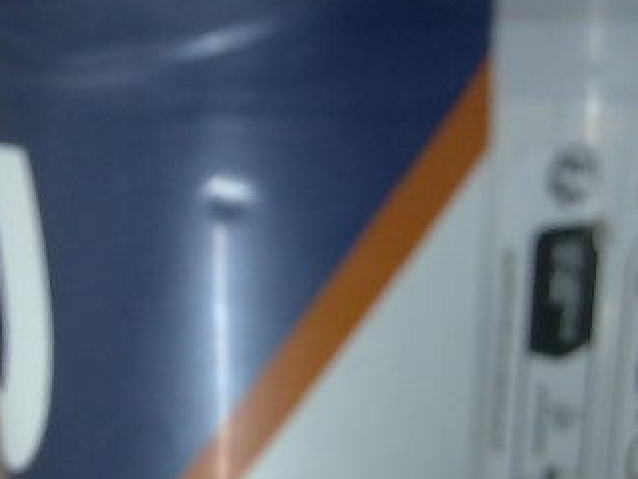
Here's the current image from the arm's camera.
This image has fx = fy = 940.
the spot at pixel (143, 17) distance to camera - 6.6 centimetres.
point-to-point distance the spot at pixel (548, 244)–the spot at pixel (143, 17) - 3.3 centimetres.
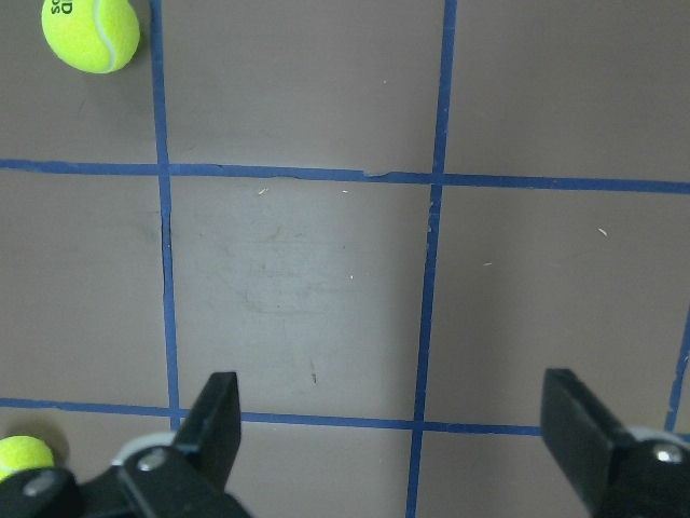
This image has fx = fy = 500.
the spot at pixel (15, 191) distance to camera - 44.5 centimetres.
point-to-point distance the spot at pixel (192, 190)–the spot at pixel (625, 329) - 40.7 centimetres.
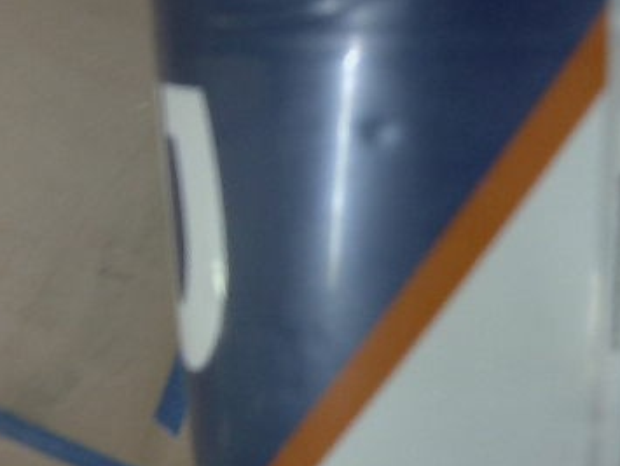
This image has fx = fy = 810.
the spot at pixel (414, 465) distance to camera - 10.2 centimetres.
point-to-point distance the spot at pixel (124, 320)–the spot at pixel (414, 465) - 18.8 centimetres.
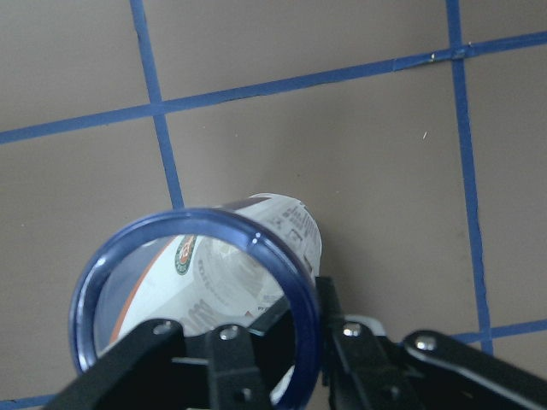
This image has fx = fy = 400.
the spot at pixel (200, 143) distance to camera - 32.6 centimetres.
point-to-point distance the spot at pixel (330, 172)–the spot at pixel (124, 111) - 17.4 centimetres.
